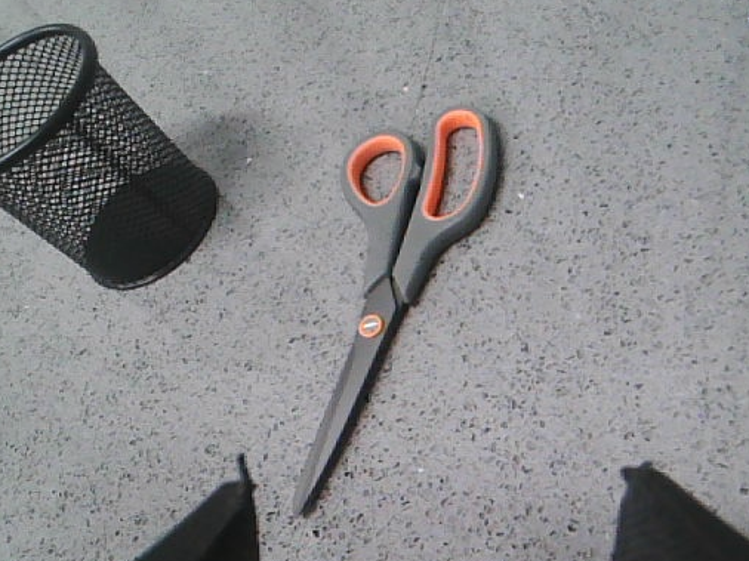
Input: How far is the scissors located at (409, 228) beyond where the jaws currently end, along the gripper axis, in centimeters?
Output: 21.6
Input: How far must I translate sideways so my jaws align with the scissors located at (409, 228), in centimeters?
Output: left 1.2
